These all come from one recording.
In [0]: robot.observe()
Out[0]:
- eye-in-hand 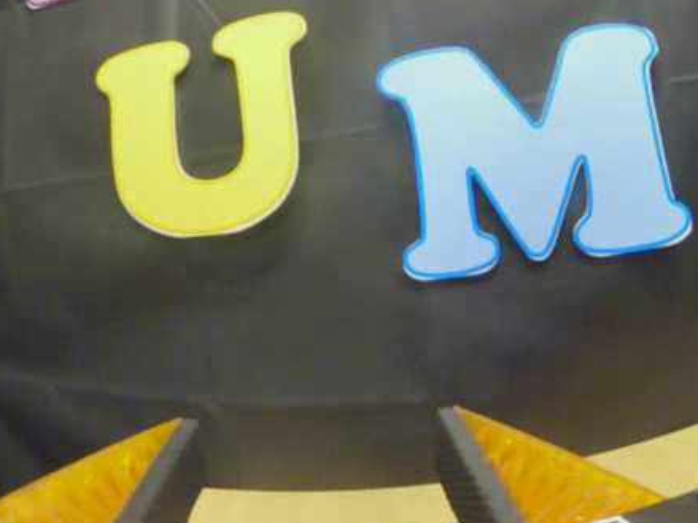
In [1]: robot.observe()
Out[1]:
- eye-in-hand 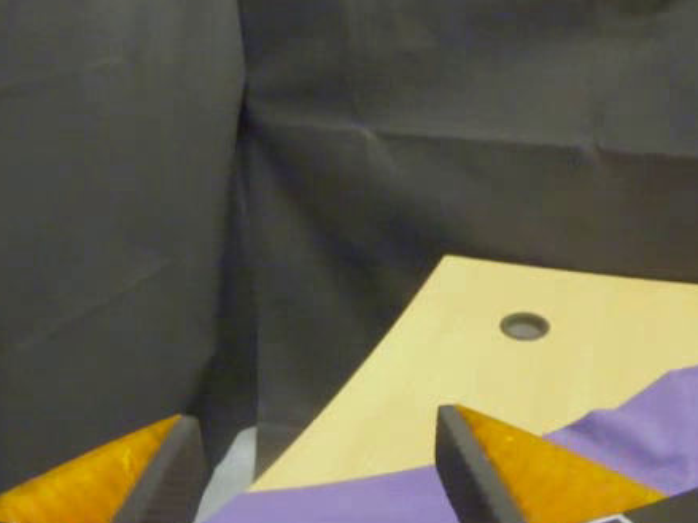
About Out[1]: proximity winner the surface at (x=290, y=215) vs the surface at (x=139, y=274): The surface at (x=139, y=274).
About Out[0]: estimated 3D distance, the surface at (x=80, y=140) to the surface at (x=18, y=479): 32.9 inches.
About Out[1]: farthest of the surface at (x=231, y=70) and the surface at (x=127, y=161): The surface at (x=231, y=70).
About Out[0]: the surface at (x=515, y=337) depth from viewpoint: 25.3 inches.
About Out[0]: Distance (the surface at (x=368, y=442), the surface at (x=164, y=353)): 13.3 inches.
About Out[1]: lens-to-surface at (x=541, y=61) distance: 23.4 inches.
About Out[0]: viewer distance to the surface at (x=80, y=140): 29.3 inches.
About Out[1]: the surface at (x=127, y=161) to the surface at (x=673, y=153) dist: 30.7 inches.
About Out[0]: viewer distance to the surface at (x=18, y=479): 33.2 inches.
